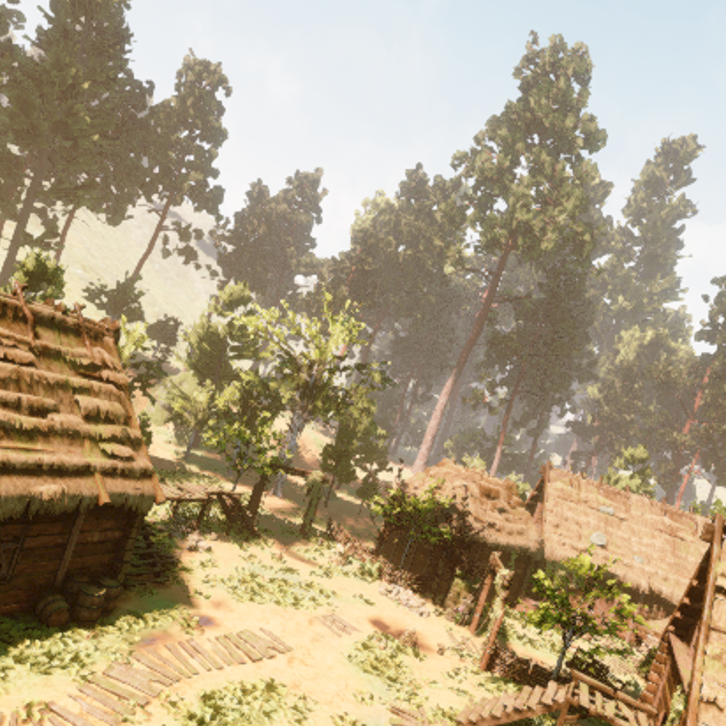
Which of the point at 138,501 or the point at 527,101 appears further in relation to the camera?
the point at 527,101

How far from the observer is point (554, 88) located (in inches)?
2529

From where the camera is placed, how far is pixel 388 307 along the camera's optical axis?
76.5 metres

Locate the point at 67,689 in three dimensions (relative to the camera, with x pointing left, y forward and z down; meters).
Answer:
(6.53, 11.98, 7.26)

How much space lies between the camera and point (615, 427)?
73368mm

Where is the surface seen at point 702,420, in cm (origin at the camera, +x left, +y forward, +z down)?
(-4368, 7203, 759)

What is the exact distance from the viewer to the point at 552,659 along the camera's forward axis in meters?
23.5

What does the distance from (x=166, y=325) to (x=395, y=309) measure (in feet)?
97.0

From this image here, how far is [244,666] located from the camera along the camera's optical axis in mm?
15232

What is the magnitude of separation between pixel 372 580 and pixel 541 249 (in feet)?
149

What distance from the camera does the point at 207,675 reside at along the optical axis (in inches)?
560

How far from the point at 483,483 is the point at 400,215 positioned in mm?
53656

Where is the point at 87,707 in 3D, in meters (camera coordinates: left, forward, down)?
(5.90, 11.56, 7.40)

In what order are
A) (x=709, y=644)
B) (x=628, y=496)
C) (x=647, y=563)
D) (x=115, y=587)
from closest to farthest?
1. (x=709, y=644)
2. (x=115, y=587)
3. (x=647, y=563)
4. (x=628, y=496)

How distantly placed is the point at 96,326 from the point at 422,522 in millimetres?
17536

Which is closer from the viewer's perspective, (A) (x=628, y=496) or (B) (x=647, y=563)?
(B) (x=647, y=563)

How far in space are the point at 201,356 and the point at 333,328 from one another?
13.8m

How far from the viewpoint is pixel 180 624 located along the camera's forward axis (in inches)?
649

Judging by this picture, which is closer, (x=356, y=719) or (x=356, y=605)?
(x=356, y=719)

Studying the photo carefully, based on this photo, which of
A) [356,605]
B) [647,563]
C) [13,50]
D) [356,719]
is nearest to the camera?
[356,719]

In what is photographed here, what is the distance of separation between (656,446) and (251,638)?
64.2 metres

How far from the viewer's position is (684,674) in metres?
14.5

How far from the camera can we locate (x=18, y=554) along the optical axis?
46.0 feet
